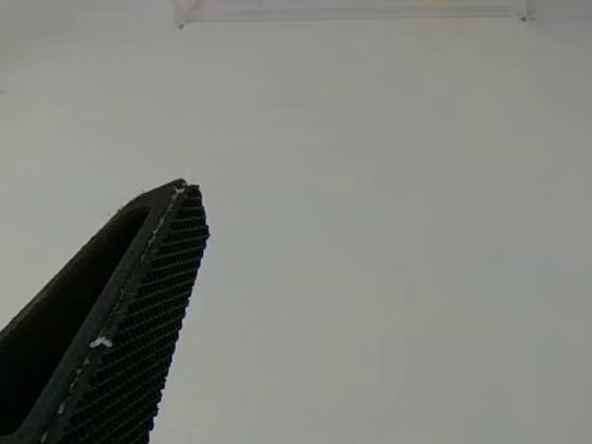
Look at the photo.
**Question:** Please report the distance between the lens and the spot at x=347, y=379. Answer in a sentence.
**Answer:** The spot at x=347, y=379 has a depth from the camera of 28 centimetres.

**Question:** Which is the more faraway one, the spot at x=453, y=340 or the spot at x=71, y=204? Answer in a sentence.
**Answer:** Of the spot at x=453, y=340 and the spot at x=71, y=204, the camera is farther from the spot at x=71, y=204.

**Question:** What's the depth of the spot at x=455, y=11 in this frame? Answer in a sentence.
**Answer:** The z-distance from the camera to the spot at x=455, y=11 is 52 centimetres.

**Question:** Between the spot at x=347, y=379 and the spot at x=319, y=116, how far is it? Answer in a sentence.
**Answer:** Going straight from the spot at x=319, y=116 to the spot at x=347, y=379 covers 19 centimetres.

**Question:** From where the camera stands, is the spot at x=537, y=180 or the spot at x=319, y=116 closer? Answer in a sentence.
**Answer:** Measured from the camera, the closer of the spot at x=537, y=180 and the spot at x=319, y=116 is the spot at x=537, y=180.

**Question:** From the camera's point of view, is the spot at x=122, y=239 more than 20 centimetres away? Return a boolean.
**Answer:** False

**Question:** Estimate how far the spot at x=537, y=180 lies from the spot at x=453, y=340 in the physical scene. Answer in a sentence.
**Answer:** The direct distance between the spot at x=453, y=340 and the spot at x=537, y=180 works out to 11 centimetres.

